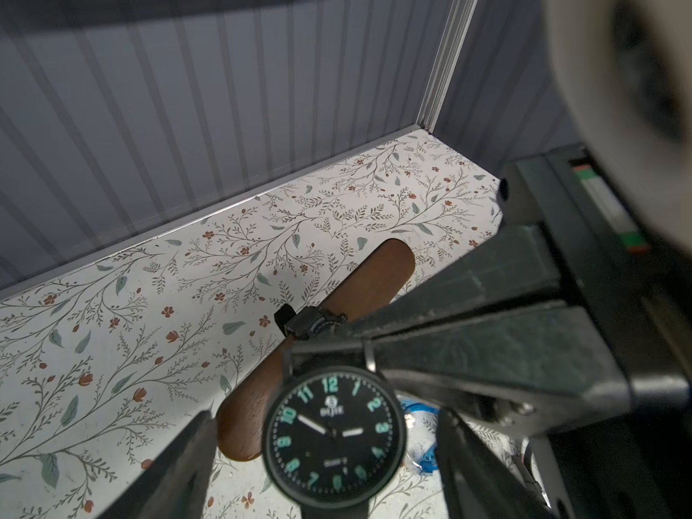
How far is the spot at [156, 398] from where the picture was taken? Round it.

13 in or so.

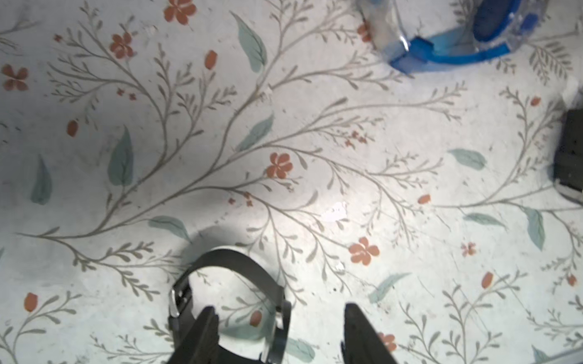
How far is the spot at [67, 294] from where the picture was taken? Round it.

6 in or so.

